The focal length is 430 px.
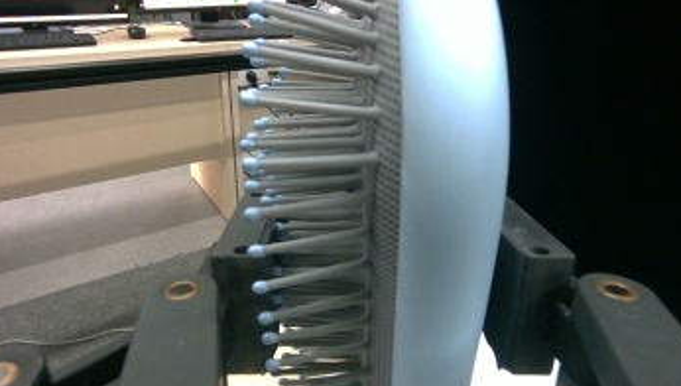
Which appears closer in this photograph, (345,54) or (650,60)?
(345,54)

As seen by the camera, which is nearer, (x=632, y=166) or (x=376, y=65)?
(x=376, y=65)

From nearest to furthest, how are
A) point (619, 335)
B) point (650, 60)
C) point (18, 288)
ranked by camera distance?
point (619, 335)
point (650, 60)
point (18, 288)

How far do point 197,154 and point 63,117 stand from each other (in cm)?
44.6

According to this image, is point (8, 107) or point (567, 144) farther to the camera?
point (8, 107)

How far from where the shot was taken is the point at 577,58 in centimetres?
99.1

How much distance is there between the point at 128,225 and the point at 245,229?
74.24 inches

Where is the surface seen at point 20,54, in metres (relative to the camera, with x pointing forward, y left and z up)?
(1.160, 0.893, 0.388)

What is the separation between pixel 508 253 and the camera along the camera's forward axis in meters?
0.082

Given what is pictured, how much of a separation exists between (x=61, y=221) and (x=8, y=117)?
699mm

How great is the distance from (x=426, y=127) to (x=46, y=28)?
178.9 cm

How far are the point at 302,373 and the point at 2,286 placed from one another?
174.5cm

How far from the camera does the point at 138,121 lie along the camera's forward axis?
4.601ft

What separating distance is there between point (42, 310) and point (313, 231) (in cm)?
158.7

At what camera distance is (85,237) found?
166.7 cm

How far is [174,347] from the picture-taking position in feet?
0.189

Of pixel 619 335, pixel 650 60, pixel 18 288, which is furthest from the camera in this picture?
pixel 18 288

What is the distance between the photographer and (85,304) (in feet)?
4.439

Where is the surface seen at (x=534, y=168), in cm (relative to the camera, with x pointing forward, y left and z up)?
(112.5, -51.0, 6.5)

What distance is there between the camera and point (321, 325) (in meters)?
0.084

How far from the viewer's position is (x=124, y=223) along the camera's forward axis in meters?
1.776

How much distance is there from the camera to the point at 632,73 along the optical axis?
893mm

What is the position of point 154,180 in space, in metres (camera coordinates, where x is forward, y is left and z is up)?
(2.116, 0.932, 0.065)
